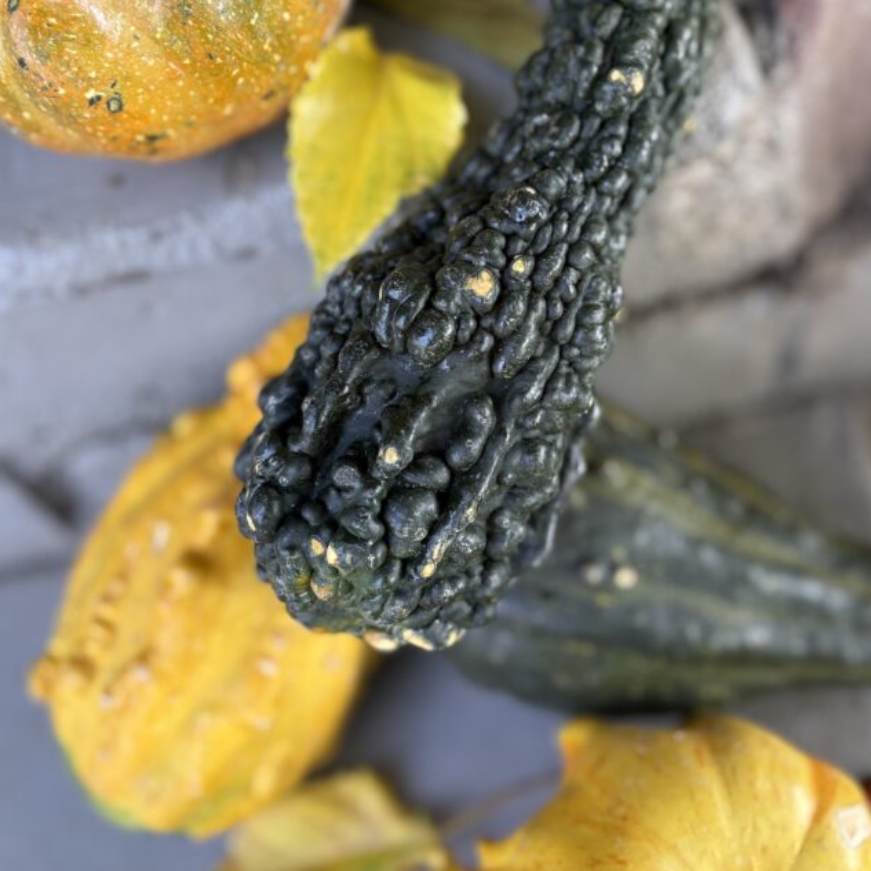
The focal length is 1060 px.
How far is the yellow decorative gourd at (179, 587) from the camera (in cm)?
39.7
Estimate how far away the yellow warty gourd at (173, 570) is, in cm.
39.7
